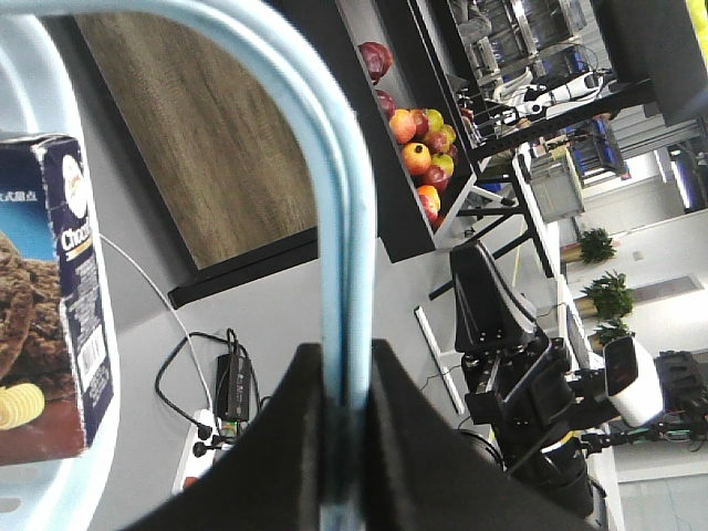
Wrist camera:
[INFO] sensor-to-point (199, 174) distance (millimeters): 1293
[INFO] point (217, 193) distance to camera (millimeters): 1293
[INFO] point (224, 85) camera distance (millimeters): 1197
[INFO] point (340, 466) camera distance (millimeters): 98
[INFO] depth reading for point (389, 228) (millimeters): 1162
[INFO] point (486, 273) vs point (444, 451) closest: point (444, 451)
